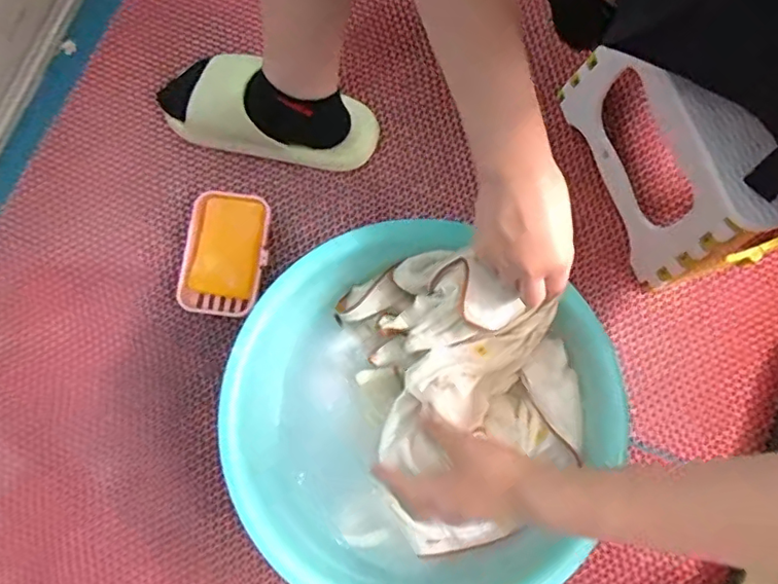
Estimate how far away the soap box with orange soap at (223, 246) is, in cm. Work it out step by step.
Edges: (239, 194), (214, 315)
Real span: about 13.4 cm
Span in the image = sqrt((239 - 214)^2 + (315 - 194)^2) = 124 px
Focal length: about 580 px
Distance from the camera = focal length * real span / span in the image = 580 * 13.4 / 124 = 62.7 cm
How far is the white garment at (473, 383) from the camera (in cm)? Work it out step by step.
Edges: (424, 251), (499, 540)
Real span: about 25.6 cm
Span in the image = sqrt((499 - 424)^2 + (540 - 251)^2) = 299 px
Distance from the camera = focal length * real span / span in the image = 580 * 25.6 / 299 = 49.7 cm
